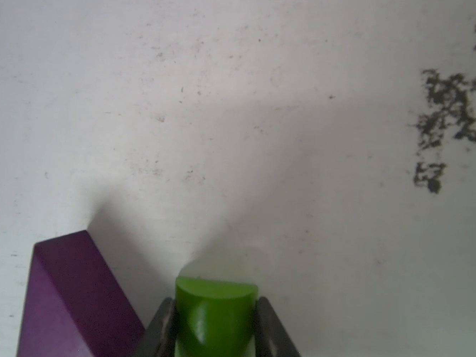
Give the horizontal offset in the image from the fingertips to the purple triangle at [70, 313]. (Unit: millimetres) 51 millimetres left, approximately.
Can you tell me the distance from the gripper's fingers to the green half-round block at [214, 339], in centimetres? About 1.1 centimetres from the green half-round block at [214, 339].
